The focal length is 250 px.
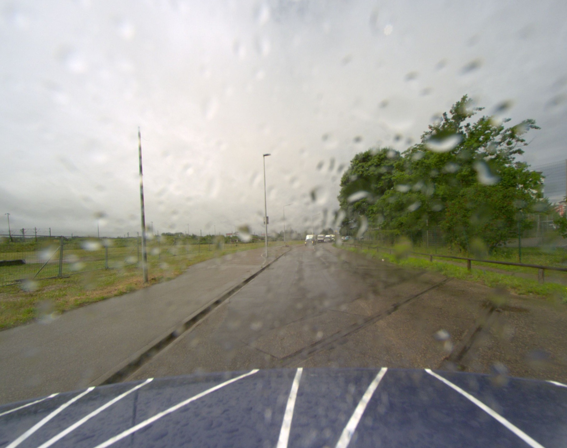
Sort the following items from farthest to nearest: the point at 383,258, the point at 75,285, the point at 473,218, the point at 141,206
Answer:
the point at 383,258 → the point at 473,218 → the point at 75,285 → the point at 141,206

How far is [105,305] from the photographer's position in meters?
6.82

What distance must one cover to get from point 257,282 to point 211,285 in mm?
1681

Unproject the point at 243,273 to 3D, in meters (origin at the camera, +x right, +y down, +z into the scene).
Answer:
(-1.89, 2.42, 12.22)

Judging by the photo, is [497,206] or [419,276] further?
[497,206]

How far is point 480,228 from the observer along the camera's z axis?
1296cm

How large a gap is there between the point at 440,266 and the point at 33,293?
51.0 ft

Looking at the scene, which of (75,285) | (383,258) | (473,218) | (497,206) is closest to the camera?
(75,285)

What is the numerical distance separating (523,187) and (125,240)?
86.8ft

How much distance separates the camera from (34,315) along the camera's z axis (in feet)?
19.4

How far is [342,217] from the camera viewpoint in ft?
136

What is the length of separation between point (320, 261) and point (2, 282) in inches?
639

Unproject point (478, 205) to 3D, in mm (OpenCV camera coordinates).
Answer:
(10266, -945, 12493)

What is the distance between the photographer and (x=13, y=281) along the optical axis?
12689 mm

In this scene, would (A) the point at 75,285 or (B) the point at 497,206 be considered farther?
(B) the point at 497,206

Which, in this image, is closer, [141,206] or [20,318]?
[20,318]

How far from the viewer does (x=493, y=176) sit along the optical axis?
1519 centimetres

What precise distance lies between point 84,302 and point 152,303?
6.50 ft

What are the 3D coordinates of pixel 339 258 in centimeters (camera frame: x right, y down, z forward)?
(416, 251, 1772)

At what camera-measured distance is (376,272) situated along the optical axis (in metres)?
11.0

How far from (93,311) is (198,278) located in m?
4.73

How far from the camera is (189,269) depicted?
1439 centimetres

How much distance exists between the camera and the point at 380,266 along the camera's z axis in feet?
41.9
